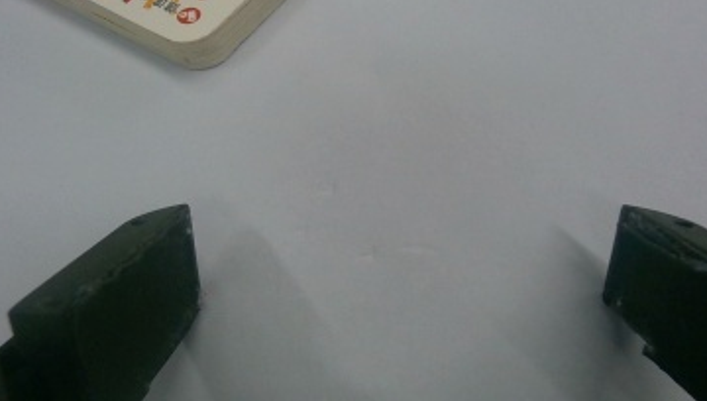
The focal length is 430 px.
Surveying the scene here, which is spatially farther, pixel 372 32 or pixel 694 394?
pixel 372 32

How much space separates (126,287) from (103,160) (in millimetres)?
66

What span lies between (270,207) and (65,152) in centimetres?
5.9

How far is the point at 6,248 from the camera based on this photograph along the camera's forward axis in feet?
0.339

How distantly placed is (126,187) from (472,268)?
0.089 meters

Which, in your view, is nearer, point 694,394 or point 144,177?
point 694,394

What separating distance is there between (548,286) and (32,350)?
9.5 centimetres

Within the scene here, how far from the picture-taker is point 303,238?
0.338 feet

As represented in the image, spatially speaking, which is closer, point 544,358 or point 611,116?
point 544,358

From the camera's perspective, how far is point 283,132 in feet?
0.382

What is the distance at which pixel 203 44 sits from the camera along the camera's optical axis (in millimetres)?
120

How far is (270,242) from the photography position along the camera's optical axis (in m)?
0.103

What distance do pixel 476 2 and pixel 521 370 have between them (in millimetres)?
111

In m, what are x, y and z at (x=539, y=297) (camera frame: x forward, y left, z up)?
(0.096, -0.042, -0.022)

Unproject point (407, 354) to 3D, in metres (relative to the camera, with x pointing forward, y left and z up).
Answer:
(0.091, -0.012, -0.033)

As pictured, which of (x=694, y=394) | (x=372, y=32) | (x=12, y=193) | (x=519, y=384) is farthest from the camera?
(x=372, y=32)

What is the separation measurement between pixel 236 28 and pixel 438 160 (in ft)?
0.233

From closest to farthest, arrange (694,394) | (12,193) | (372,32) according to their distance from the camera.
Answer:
(694,394) < (12,193) < (372,32)

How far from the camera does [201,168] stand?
4.41 inches

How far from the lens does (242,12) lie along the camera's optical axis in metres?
0.125

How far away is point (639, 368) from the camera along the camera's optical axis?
89 mm

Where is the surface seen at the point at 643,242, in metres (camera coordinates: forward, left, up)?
(0.073, -0.050, -0.007)

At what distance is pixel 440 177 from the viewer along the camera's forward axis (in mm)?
110
